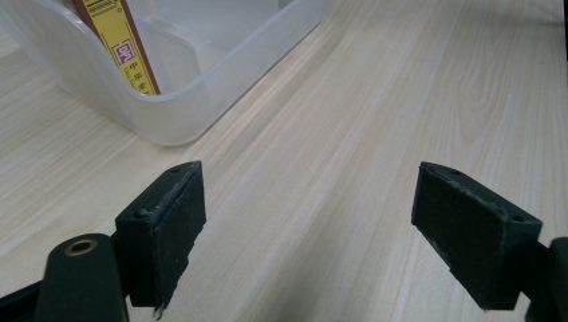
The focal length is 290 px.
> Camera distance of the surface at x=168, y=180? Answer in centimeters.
The range from the camera to the surface at x=168, y=180 is 7.9cm.
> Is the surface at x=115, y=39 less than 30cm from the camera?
yes
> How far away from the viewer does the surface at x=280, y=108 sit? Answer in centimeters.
Seen from the camera, the surface at x=280, y=108 lies at a depth of 21.5cm.
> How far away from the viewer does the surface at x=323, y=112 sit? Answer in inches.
The camera is separated from the surface at x=323, y=112 by 8.5in.
